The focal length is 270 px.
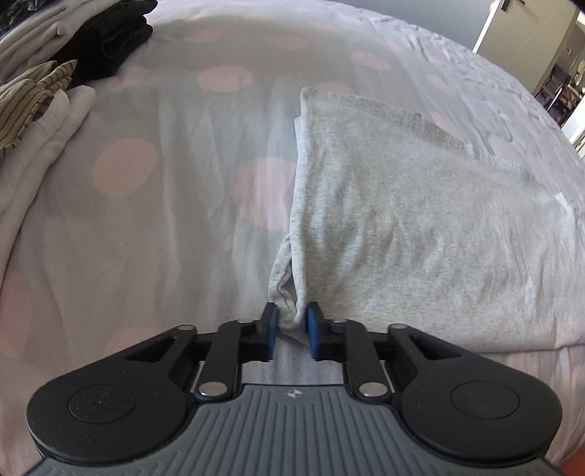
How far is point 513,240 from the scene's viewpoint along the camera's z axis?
0.747 feet

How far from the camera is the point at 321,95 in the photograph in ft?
0.886

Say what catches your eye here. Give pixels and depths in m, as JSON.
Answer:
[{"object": "bedspread", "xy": [165, 205], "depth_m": 0.196}, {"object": "grey garment", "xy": [421, 227], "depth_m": 0.209}]

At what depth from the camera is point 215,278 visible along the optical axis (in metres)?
0.177

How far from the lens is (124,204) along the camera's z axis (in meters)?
0.191

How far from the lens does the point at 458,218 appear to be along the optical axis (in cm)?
22.5

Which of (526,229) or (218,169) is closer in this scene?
(218,169)

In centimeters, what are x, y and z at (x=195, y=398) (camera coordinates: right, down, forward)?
(-2.4, 3.8, 5.7)

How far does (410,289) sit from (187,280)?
0.504 ft

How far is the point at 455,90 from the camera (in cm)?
41.5

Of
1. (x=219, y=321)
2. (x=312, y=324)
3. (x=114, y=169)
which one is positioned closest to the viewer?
(x=312, y=324)

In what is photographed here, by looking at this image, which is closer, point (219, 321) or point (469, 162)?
point (219, 321)

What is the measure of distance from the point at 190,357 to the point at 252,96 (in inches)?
11.35

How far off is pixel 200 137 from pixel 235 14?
49.6 centimetres

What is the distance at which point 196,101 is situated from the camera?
0.264 meters

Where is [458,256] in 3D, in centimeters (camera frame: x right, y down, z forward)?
(14.1, 1.0, 20.4)

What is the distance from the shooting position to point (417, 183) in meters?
0.233
